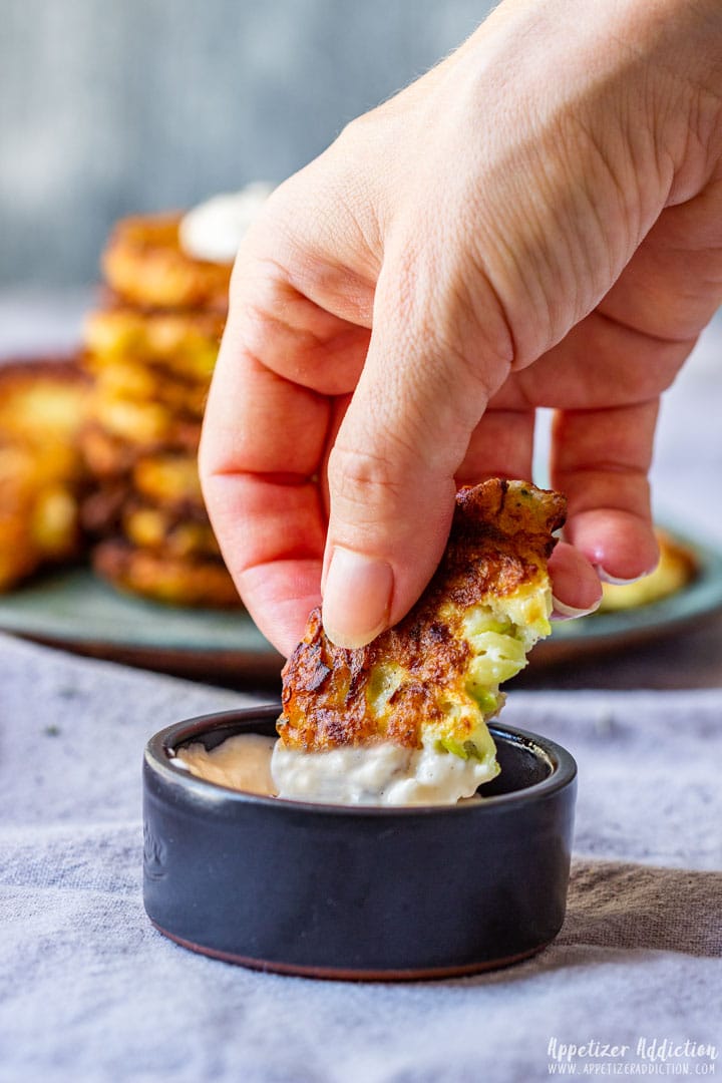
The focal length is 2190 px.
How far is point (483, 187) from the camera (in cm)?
36.2
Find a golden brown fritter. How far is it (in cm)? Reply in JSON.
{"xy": [436, 637], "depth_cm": 38.3}
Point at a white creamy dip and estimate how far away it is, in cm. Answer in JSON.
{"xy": [339, 773], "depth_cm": 37.8}
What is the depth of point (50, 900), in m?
0.396
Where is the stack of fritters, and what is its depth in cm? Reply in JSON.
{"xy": [152, 416], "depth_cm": 66.3}
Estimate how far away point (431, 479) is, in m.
0.379
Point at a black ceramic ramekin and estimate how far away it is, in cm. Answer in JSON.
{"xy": [358, 865], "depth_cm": 35.5}
